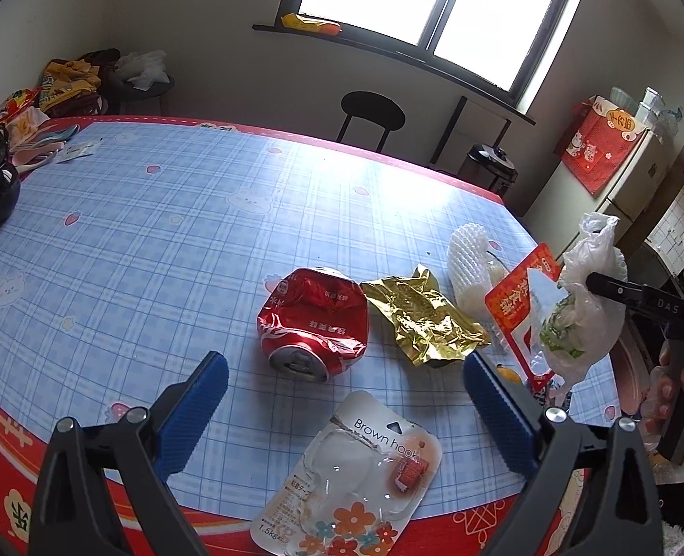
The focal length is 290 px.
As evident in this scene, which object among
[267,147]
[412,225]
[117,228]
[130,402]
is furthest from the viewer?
[267,147]

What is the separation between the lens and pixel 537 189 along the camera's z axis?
1.649 meters

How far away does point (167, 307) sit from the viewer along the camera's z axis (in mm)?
253

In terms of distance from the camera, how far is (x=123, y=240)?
11.12 inches

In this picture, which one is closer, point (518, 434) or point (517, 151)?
point (518, 434)

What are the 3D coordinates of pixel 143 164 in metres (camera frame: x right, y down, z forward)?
(-0.333, -0.188, 0.382)

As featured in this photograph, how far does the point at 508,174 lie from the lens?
3.731 feet

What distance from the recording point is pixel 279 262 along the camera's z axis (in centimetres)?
33.1

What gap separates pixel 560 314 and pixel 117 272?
0.467 meters

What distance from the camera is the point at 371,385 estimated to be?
263mm

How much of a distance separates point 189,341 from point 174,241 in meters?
0.134

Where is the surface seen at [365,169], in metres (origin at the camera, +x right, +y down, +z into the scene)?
(0.045, -0.209, 0.538)

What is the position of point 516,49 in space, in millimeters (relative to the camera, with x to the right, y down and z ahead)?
(1007, -1318, 1070)

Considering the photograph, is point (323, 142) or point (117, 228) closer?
point (117, 228)

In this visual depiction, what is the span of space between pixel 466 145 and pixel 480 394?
1674mm

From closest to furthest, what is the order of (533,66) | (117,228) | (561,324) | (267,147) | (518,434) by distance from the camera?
(518,434), (561,324), (117,228), (267,147), (533,66)

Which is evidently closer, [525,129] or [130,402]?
[130,402]

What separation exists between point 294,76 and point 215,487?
1.360 meters

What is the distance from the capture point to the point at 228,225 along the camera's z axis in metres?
0.346

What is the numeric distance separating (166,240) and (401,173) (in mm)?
459

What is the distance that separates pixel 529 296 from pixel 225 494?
0.358 m

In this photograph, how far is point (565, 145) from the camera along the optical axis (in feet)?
4.238

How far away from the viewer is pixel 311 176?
47.0 centimetres
